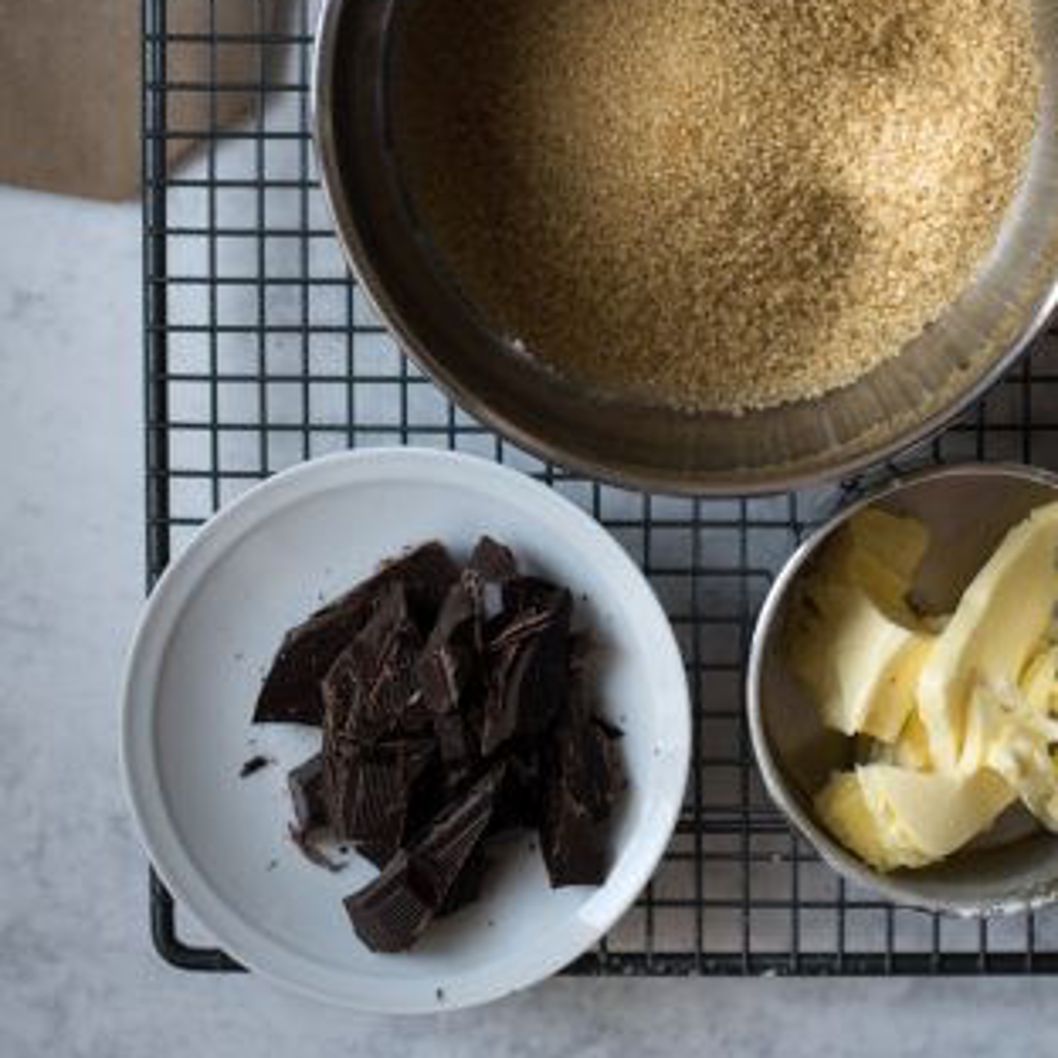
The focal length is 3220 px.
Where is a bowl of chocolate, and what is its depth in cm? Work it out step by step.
Position in the image: (408, 727)
Endpoints: (137, 652), (679, 808)
Size in the image = √((679 - 137)² + (808 - 652)²) = 564 px
True size ≈ 13.0 cm
Distance = focal length × true size / size in the image = 3220 × 13.0 / 564 = 74.2 cm
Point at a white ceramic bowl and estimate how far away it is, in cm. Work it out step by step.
Position in the image: (252, 812)
Endpoints: (137, 635), (666, 832)
Size in the image = √((666 - 137)² + (832 - 635)²) = 564 px
True size ≈ 13.1 cm
Distance = focal length × true size / size in the image = 3220 × 13.1 / 564 = 74.8 cm
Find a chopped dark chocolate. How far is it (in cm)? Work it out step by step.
Position in the image: (442, 734)
Endpoints: (442, 547), (442, 913)
Size in the image = 913 - 547 = 366 px
True size ≈ 8.3 cm
Distance = focal length × true size / size in the image = 3220 × 8.3 / 366 = 73.0 cm
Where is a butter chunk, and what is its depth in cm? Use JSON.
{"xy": [995, 625], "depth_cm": 72.4}
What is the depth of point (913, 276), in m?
0.72
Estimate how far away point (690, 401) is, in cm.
72.2
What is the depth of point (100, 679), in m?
0.79
